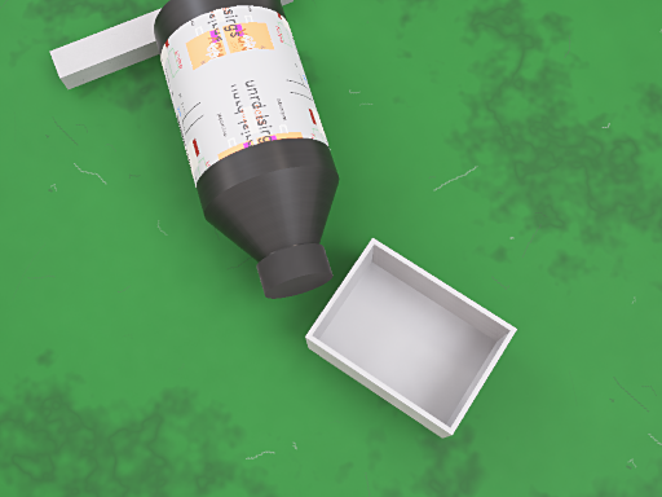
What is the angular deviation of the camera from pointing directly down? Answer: 16 degrees
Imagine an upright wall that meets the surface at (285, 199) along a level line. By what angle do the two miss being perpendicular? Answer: 35 degrees
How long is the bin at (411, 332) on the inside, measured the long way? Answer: 2.6 inches
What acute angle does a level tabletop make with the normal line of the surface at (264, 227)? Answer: 51 degrees
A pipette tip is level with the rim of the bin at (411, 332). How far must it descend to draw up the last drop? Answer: 1.2 inches
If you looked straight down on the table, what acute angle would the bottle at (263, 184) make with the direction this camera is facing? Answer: 14 degrees
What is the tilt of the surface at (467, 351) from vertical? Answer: 90 degrees
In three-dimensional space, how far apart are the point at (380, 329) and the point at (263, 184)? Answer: 3.5 inches
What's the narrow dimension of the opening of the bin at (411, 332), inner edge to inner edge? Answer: 1.9 inches
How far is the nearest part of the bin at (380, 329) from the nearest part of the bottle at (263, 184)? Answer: 0.2 inches
